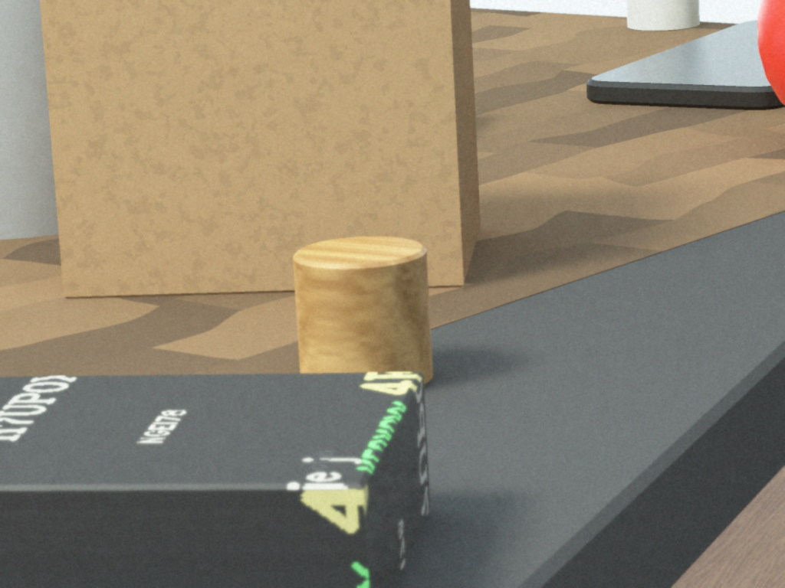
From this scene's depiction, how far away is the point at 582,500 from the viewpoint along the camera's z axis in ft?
1.786

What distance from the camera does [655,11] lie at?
115.5 cm

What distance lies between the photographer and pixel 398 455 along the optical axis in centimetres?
50.4

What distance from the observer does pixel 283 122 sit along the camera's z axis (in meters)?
0.718

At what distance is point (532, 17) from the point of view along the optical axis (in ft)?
4.002

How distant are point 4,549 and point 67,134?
0.853 ft

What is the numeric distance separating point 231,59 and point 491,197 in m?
0.144

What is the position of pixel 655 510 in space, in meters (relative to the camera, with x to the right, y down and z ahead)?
(0.053, 0.043, 0.563)

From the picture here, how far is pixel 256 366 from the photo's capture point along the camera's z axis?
0.657 m

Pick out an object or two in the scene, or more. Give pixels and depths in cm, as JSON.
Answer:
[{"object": "phone", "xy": [694, 76], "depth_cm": 98.8}]

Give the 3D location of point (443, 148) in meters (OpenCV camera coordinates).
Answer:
(0.013, -0.037, 0.716)

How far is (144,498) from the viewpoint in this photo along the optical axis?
0.473m

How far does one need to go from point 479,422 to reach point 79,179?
170 millimetres

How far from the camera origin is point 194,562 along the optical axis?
0.474 m

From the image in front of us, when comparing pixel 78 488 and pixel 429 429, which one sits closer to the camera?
pixel 78 488

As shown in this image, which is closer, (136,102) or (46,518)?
(46,518)

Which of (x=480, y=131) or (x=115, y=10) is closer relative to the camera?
(x=115, y=10)

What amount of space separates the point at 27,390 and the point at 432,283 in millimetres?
205
